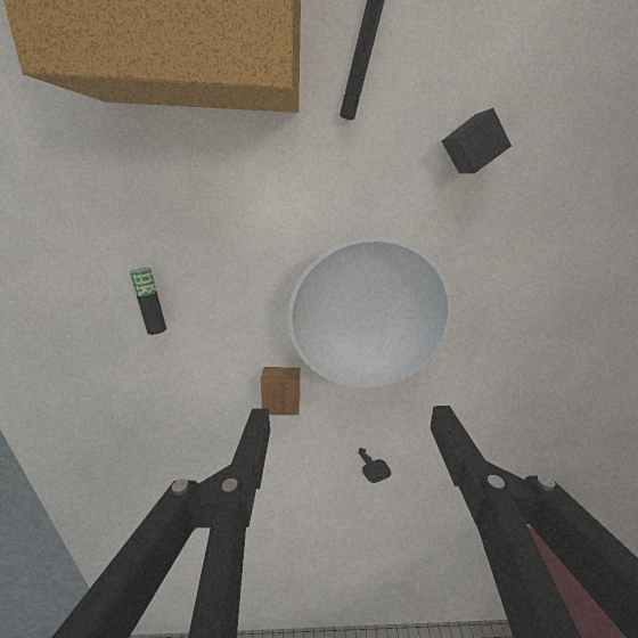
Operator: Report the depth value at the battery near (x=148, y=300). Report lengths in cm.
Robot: The depth is 24.7 centimeters.
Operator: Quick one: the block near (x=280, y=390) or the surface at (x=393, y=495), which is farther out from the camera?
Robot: The surface at (x=393, y=495), by depth.
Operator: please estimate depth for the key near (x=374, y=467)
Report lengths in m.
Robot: Roughly 0.331 meters.
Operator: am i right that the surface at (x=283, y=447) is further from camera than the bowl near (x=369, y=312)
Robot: yep
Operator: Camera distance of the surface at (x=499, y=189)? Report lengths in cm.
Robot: Close to 23.1 centimeters.
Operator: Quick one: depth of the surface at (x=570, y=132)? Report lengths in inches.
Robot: It's 8.6 inches away.
